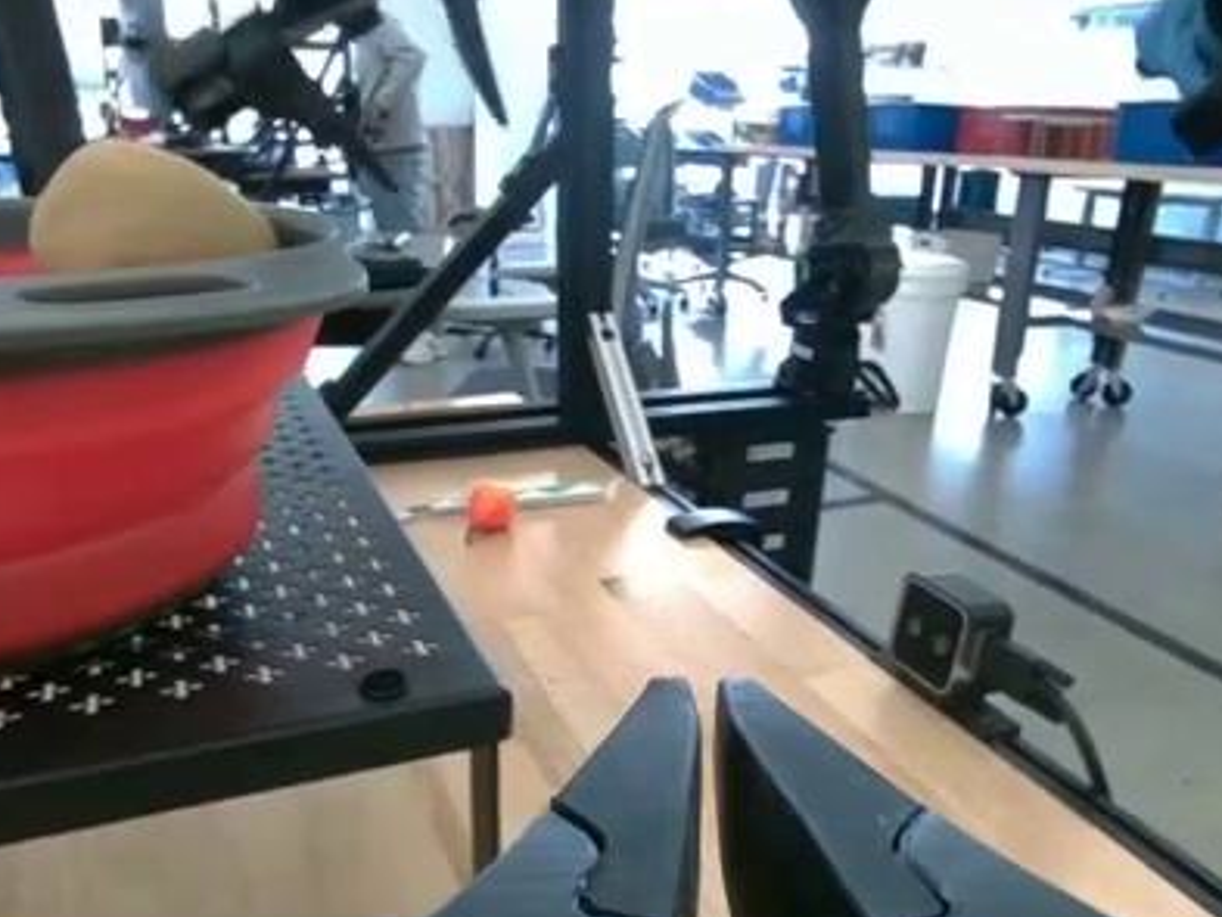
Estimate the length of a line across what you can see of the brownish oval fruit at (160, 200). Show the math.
Real size: about 5.3 cm
Edges: (33, 211), (234, 194)
Apparent size = sqrt((234 - 33)^2 + (211 - 194)^2) = 202 px
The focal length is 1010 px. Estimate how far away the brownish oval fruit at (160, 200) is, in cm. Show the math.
Distance = focal length * real size / apparent size = 1010 * 5.3 / 202 = 26.5 cm
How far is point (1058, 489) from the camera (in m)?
3.464
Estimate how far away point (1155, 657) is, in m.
2.380
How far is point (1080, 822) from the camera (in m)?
0.389
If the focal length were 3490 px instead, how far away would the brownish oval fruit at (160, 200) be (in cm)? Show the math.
Distance = focal length * real size / apparent size = 3490 * 5.3 / 202 = 91.6 cm
